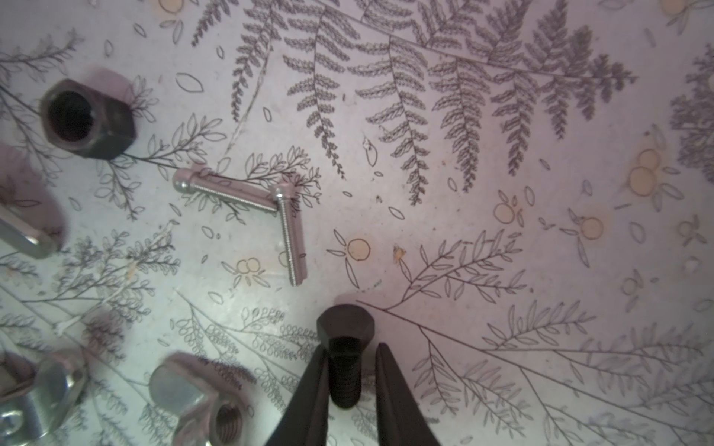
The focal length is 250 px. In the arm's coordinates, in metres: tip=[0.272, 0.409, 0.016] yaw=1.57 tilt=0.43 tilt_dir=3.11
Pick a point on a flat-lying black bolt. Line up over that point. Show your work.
Flat-lying black bolt: at (345, 335)
Going straight down, the gripper lands at: (354, 361)
Error right in the picture ~ -0.003 m
Error up in the picture ~ 0.013 m
Picture right, in the arm's axes = (cos(yaw), sin(yaw)) = (cos(1.57), sin(1.57)) = (0.001, 1.000)
Picture up, in the arm's axes = (-sin(yaw), cos(yaw)) = (-1.000, 0.001)
Move = error right * picture right + error up * picture up = -0.003 * (0.001, 1.000) + 0.013 * (-1.000, 0.001) = (-0.013, -0.003) m
Target = tip + move = (0.272, 0.409) + (-0.013, -0.003) = (0.259, 0.406) m
Length of the move = sqrt((-0.013)**2 + (-0.003)**2) = 0.013 m
Lined up before moving (within 0.02 m)? 0.013 < 0.02, so yes
